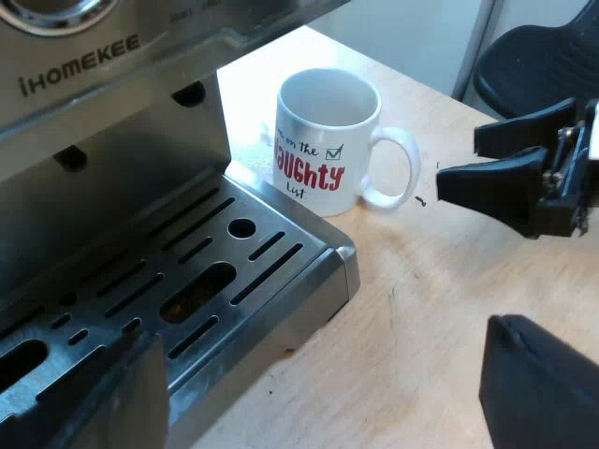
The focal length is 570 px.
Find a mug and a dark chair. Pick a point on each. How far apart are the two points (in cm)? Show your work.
Mug: pixel (323, 140), depth ≈ 41.2 cm
Dark chair: pixel (542, 56), depth ≈ 104.6 cm
Offset across the image ≈ 49.4 cm
Depth offset = 104.6 - 41.2 = 63.4 cm
Total distance = √(offset across the image² + depth offset²) = √(49.4² + 63.4²) = 80.4 cm
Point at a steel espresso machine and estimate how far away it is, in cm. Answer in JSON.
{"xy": [94, 102], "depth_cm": 17.0}
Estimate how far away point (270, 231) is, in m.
0.38
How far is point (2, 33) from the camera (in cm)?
13.7
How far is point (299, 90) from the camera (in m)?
0.45
